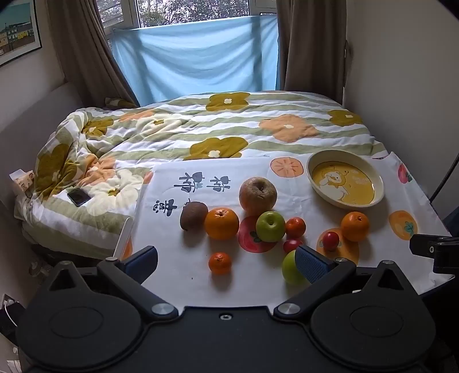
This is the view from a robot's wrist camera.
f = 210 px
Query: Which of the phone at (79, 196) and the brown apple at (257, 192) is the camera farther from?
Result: As for the phone at (79, 196) and the brown apple at (257, 192), the farther away is the phone.
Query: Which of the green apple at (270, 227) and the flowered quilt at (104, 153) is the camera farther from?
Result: As for the green apple at (270, 227) and the flowered quilt at (104, 153), the farther away is the flowered quilt.
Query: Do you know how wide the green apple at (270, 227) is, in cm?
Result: The green apple at (270, 227) has a width of 5.0 cm.
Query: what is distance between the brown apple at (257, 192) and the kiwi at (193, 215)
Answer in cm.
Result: The brown apple at (257, 192) and the kiwi at (193, 215) are 12.1 cm apart.
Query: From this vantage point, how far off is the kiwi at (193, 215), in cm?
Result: The estimated depth of the kiwi at (193, 215) from the camera is 38.4 cm.
